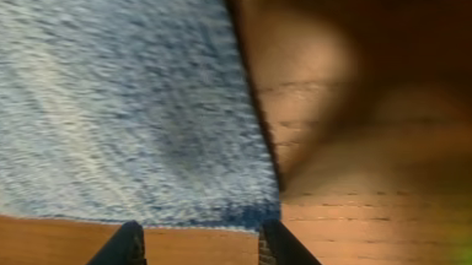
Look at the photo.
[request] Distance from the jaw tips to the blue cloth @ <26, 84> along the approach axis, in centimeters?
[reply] Something like 2.7 cm.
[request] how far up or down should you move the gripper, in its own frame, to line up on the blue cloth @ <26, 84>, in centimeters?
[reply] 3.2 cm up in the tool frame.
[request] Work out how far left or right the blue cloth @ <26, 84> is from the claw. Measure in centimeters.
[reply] 4.6 cm left, roughly.
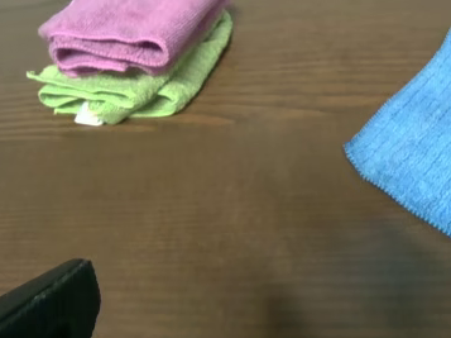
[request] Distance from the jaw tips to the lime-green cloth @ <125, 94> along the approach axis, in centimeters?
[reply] Something like 21.9 cm.
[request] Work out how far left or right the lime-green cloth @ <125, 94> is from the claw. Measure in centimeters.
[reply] 11.7 cm left, roughly.
